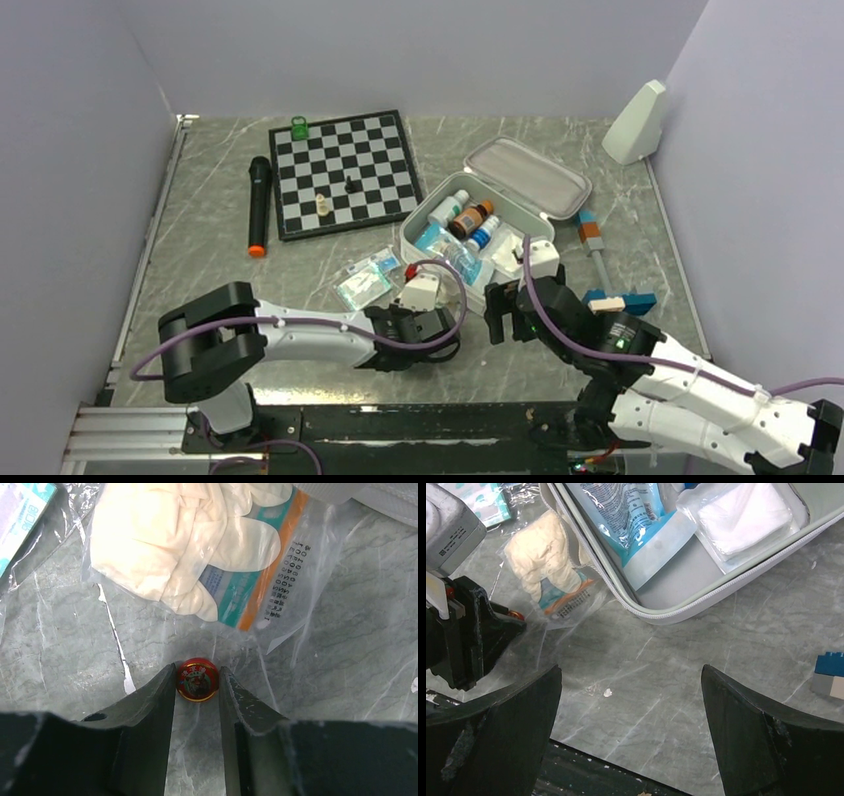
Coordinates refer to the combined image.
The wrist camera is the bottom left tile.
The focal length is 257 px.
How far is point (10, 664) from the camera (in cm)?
15.1
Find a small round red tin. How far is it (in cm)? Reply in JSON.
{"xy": [197, 680], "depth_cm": 14.6}
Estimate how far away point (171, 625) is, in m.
0.15
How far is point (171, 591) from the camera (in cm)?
14.0
